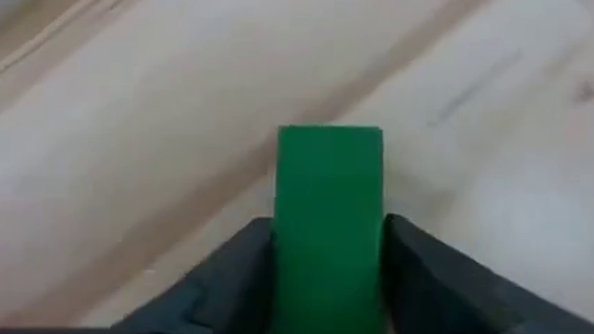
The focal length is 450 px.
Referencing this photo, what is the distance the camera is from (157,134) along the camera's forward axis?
0.096 metres

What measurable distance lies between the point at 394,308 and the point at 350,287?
0.012 m

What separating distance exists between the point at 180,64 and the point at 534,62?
74 millimetres

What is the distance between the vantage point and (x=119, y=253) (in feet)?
0.300

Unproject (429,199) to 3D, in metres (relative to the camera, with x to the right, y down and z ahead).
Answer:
(0.026, 0.006, 0.090)

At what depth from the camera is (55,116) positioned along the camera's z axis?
3.85 inches

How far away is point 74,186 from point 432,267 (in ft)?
0.239

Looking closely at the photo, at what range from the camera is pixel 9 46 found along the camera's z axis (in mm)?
101

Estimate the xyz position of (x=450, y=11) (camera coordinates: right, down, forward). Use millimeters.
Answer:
(32, -33, 95)

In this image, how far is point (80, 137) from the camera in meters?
0.097

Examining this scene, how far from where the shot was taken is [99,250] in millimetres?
92

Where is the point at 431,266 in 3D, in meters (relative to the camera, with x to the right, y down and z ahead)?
(0.023, 0.017, 0.079)

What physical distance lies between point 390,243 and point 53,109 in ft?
0.254

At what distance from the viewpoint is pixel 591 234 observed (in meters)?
0.088

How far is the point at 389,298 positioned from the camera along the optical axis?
0.092 m

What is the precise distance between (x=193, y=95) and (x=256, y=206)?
0.027 m

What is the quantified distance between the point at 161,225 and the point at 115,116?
26mm

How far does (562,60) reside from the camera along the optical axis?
0.303 feet

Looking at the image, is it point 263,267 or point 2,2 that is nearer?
point 263,267
